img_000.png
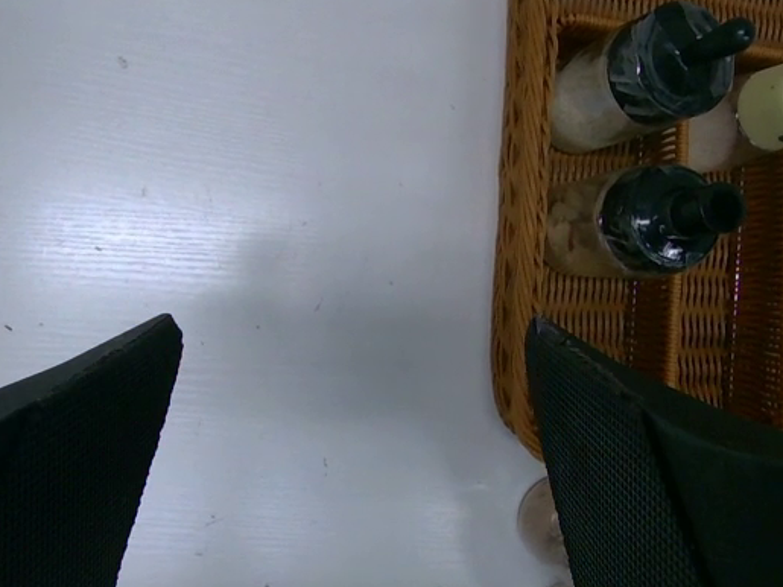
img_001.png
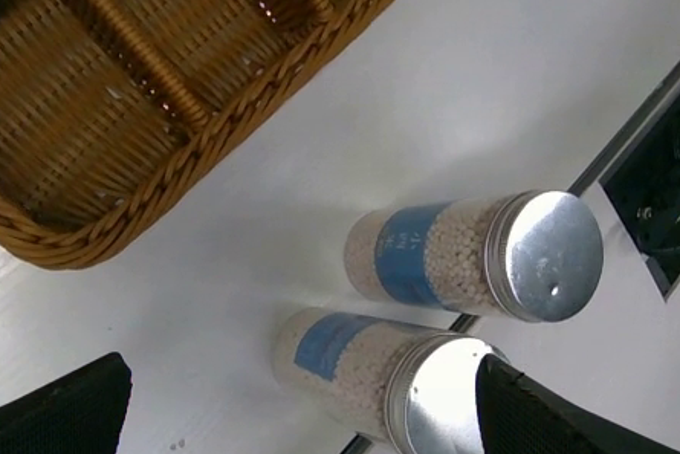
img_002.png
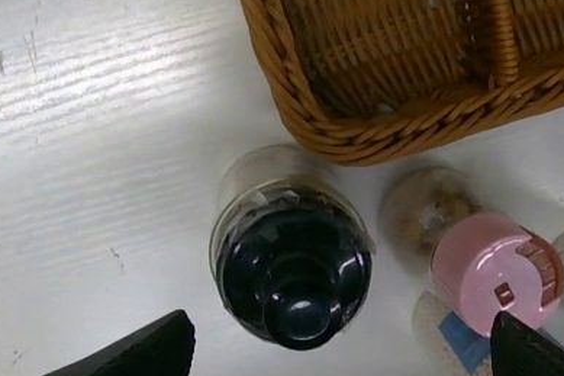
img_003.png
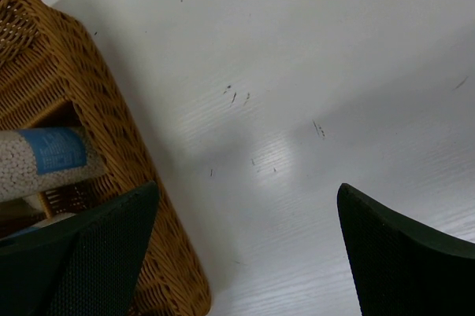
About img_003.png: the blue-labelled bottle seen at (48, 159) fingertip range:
20.8 cm
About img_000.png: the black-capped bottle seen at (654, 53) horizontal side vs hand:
right
